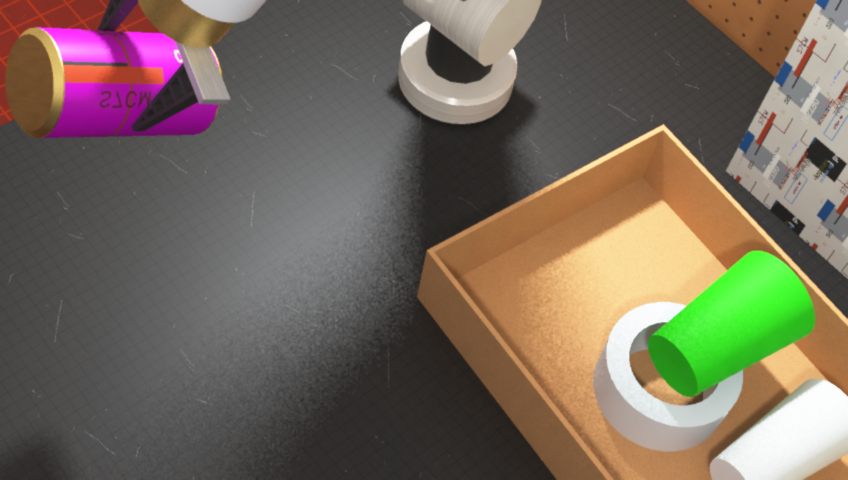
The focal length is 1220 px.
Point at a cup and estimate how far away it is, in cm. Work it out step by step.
Pixel: (732, 324)
Edge pixels: (652, 361), (800, 282)
Size in the image = sqrt((800 - 652)^2 + (361 - 282)^2) = 168 px
Real size ≈ 13.0 cm
Depth = focal length * real size / size in the image = 1220 * 13.0 / 168 = 94.4 cm
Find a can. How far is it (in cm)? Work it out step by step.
Pixel: (95, 83)
Edge pixels: (113, 31), (113, 136)
Size in the image = 136 - 31 = 105 px
Real size ≈ 6.5 cm
Depth = focal length * real size / size in the image = 1220 * 6.5 / 105 = 75.5 cm
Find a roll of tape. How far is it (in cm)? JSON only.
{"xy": [641, 408], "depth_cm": 96.3}
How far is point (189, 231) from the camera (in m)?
1.066
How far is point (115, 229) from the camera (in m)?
1.059
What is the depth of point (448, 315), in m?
1.015
